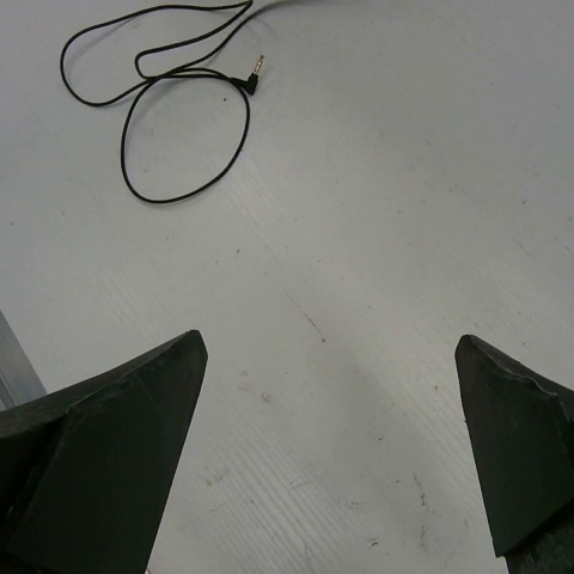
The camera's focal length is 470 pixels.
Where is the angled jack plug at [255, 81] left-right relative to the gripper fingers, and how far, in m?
left: 0.066 meters
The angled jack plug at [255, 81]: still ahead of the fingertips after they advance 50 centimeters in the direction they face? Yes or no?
no
